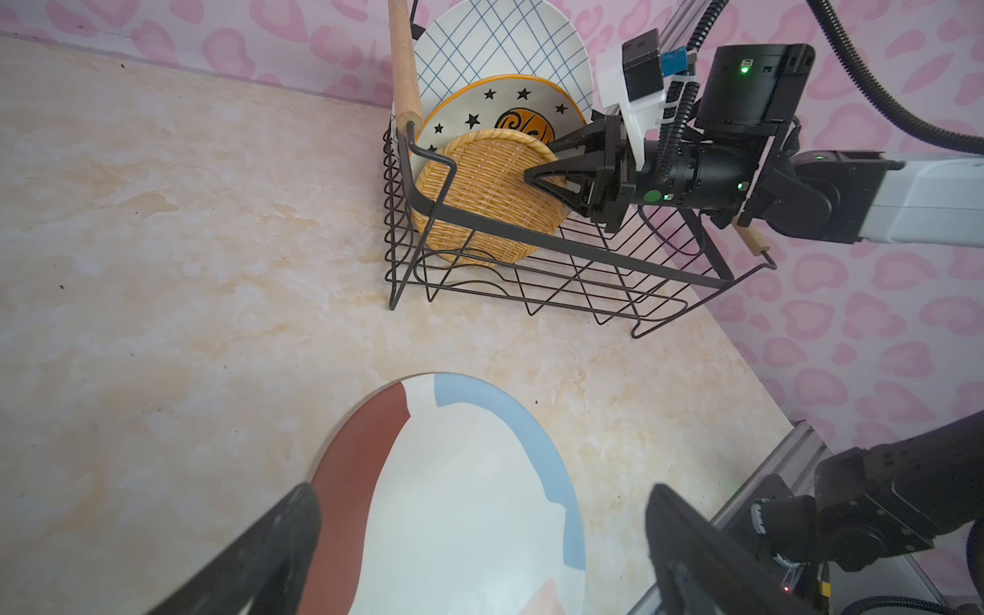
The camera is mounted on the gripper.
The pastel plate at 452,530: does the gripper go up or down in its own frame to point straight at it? down
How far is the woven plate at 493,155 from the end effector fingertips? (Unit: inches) 13.1
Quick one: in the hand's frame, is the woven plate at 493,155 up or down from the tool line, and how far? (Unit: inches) up by 2.3
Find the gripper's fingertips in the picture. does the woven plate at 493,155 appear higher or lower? higher
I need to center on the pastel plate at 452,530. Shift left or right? left
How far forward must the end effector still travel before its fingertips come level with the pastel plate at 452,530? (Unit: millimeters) 121
